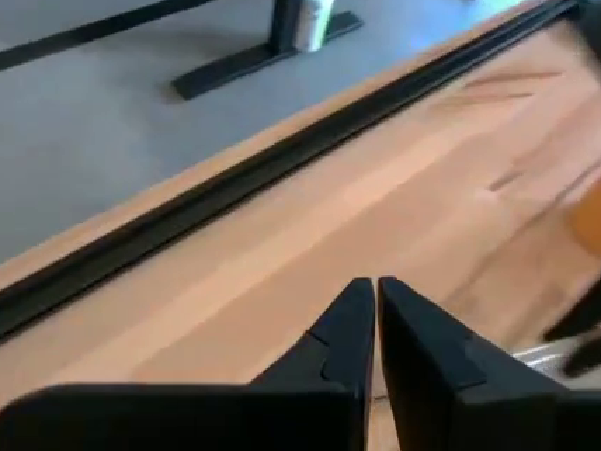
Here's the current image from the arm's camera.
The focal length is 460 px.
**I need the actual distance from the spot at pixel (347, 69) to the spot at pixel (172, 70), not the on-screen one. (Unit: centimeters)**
57

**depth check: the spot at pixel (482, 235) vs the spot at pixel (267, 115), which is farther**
spot at pixel (267, 115)

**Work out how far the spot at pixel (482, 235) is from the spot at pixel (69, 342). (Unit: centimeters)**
29

